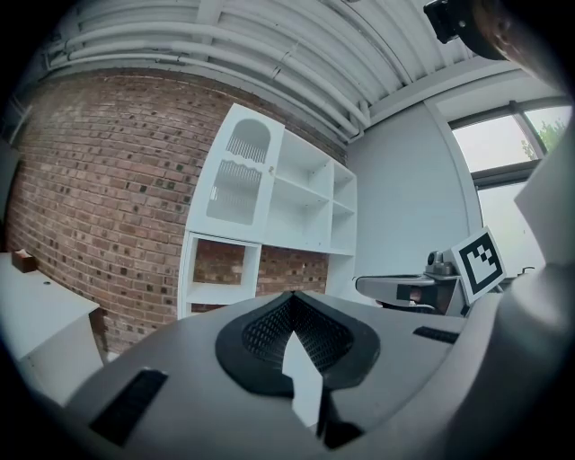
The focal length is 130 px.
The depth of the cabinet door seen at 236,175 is 52.0 centimetres.
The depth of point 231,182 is 50.8 centimetres.
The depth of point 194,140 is 68.1 centimetres.
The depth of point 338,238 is 103.9 centimetres.
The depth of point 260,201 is 56.5 centimetres.
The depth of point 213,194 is 47.0 centimetres.
